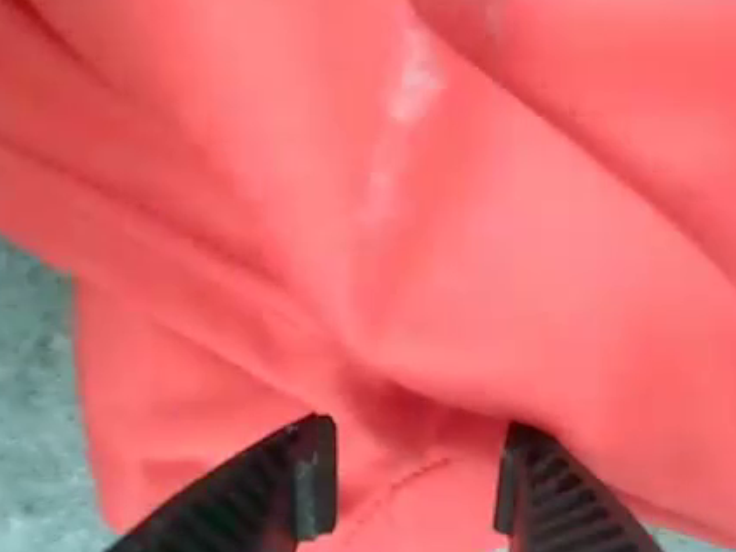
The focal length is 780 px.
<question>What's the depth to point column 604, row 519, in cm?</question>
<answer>10.2</answer>
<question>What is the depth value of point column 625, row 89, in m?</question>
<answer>0.139</answer>
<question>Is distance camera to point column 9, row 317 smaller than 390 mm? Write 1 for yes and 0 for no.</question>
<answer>1</answer>
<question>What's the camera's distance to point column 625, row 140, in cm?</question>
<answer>14.1</answer>
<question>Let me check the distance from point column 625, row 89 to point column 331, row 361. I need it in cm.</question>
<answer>7.2</answer>
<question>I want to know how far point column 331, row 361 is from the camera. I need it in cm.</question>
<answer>14.7</answer>
